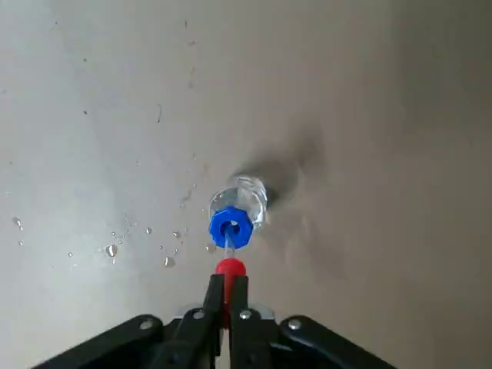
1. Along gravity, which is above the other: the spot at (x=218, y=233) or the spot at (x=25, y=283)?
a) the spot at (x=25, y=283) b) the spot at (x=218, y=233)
b
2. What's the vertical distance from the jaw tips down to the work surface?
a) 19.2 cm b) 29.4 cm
a
